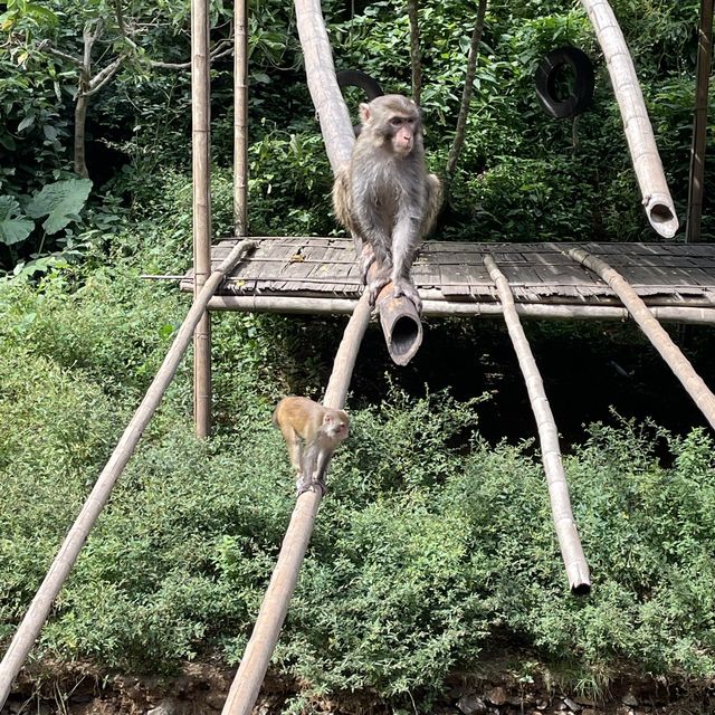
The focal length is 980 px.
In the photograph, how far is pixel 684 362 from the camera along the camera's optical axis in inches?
178

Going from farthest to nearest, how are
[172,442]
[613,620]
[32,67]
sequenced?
[32,67], [172,442], [613,620]

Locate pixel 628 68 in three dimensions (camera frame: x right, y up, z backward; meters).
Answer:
(0.88, 0.94, -3.17)

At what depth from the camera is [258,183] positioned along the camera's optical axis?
9.38 m

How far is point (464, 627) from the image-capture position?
18.1 ft

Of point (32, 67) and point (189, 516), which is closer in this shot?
point (189, 516)

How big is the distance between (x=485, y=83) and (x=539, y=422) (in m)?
7.36

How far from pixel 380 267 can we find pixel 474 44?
556 centimetres

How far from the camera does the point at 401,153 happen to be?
4391mm

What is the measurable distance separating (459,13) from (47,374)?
22.3 ft

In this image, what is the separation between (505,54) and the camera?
459 inches

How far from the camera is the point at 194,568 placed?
5895 mm

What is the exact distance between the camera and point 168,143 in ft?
33.9

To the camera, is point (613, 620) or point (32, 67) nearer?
point (613, 620)

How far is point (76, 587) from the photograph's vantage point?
564 centimetres

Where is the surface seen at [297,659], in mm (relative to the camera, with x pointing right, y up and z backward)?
(-333, -1682, -5441)

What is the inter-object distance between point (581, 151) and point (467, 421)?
468 centimetres

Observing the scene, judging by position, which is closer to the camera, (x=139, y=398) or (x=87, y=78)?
(x=139, y=398)

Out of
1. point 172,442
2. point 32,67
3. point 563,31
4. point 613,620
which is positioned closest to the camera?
point 613,620

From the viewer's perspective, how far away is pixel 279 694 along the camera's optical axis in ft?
18.4

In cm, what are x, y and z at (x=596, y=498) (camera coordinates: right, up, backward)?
(150, -89, -614)

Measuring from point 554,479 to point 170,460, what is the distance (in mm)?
3194

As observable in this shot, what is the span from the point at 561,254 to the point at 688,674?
3.22m
